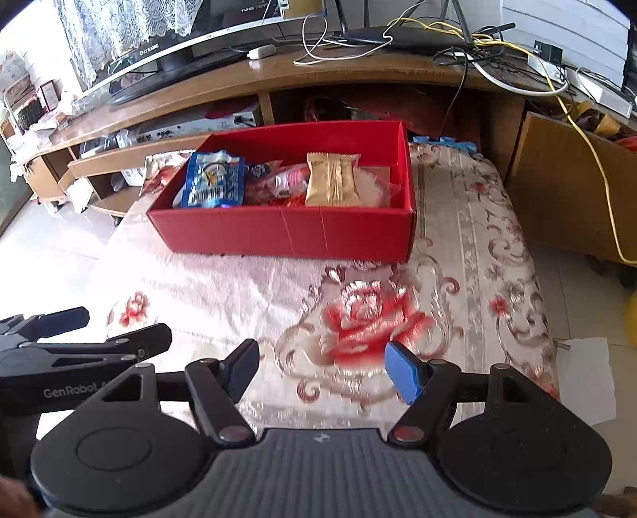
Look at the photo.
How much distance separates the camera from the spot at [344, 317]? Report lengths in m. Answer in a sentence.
The spot at [344, 317] is at a depth of 0.261 m.
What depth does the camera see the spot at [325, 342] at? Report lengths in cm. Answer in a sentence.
In camera coordinates, the spot at [325, 342] has a depth of 25.0 cm.
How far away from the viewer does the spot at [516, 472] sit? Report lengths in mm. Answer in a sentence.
Relative to the camera, the spot at [516, 472] sits at a depth of 37 mm.
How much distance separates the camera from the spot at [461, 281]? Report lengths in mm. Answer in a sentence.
The spot at [461, 281] appears at a camera distance of 263 mm.
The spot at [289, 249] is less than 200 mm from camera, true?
no
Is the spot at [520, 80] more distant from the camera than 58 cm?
no
